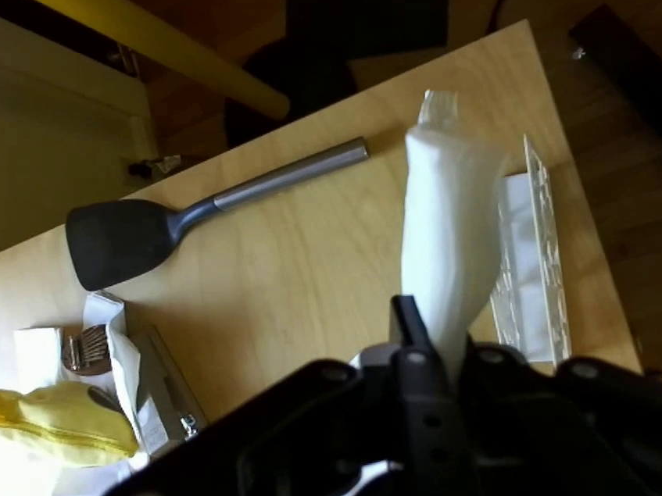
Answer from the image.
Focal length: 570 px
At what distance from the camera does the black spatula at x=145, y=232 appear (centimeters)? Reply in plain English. 59.7 cm, roughly.
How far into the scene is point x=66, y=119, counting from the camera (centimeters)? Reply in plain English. The camera is 135.2 cm from point x=66, y=119.
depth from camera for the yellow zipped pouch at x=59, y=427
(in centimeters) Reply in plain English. Roughly 59.3 cm.
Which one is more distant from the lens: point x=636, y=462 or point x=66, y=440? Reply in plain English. It would be point x=66, y=440.
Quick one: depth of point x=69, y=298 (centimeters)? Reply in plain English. Looks like 66.8 cm.
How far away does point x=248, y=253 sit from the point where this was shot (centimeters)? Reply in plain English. 57.8 cm or so.
